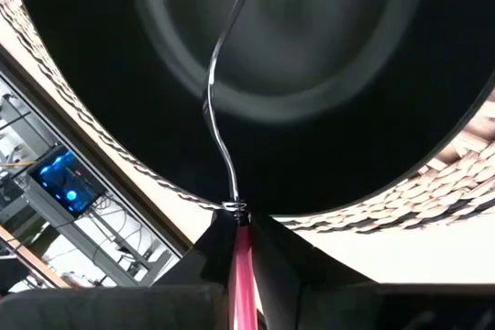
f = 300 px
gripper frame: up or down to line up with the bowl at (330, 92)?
up
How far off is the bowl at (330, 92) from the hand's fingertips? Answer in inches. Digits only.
2.8
